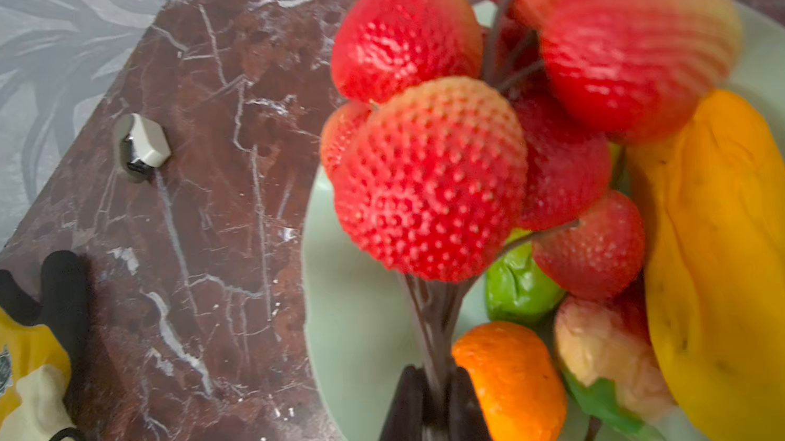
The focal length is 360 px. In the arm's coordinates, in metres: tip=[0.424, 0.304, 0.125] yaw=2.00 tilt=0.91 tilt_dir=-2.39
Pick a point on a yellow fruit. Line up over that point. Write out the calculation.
Yellow fruit: pixel (774, 386)
Spot straight below the gripper: (476, 365)
Gap right in the image ~ 0.084 m
Gap up in the image ~ -0.001 m
Image right, in the arm's axes = (cos(yaw), sin(yaw)) = (cos(2.00), sin(2.00)) = (-0.416, 0.909)
Image up, in the arm's axes = (-sin(yaw), cos(yaw)) = (-0.909, -0.416)
Move = gap right * image right + gap up * image up = 0.084 * (-0.416, 0.909) + (-0.001) * (-0.909, -0.416) = (-0.034, 0.077) m
Goal = tip + move = (0.424, 0.304) + (-0.034, 0.077) = (0.390, 0.381) m
Length of the move = sqrt((-0.034)**2 + 0.077**2) = 0.084 m
Lined up already (within 0.02 m)? 0.084 >= 0.02, so no
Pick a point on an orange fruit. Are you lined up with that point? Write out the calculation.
Orange fruit: pixel (501, 351)
Spot straight below the gripper: (476, 365)
Gap right in the image ~ 0.010 m
Gap up in the image ~ 0.004 m
Image right, in the arm's axes = (cos(yaw), sin(yaw)) = (cos(2.00), sin(2.00)) = (-0.416, 0.909)
Image up, in the arm's axes = (-sin(yaw), cos(yaw)) = (-0.909, -0.416)
Move = gap right * image right + gap up * image up = 0.010 * (-0.416, 0.909) + 0.004 * (-0.909, -0.416) = (-0.008, 0.007) m
Goal = tip + move = (0.424, 0.304) + (-0.008, 0.007) = (0.416, 0.311) m
Length of the move = sqrt((-0.008)**2 + 0.007**2) = 0.011 m
Lined up (within 0.02 m)? 0.011 < 0.02, so yes
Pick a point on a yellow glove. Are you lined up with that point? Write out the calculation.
Yellow glove: pixel (20, 346)
Spot straight below the gripper: (476, 365)
Gap right in the image ~ -0.400 m
Gap up in the image ~ 0.003 m
Image right, in the arm's axes = (cos(yaw), sin(yaw)) = (cos(2.00), sin(2.00)) = (-0.416, 0.909)
Image up, in the arm's axes = (-sin(yaw), cos(yaw)) = (-0.909, -0.416)
Move = gap right * image right + gap up * image up = -0.400 * (-0.416, 0.909) + 0.003 * (-0.909, -0.416) = (0.164, -0.365) m
Goal = tip + move = (0.424, 0.304) + (0.164, -0.365) = (0.588, -0.061) m
Length of the move = sqrt(0.164**2 + (-0.365)**2) = 0.400 m
Lined up (within 0.02 m)? 0.400 >= 0.02, so no
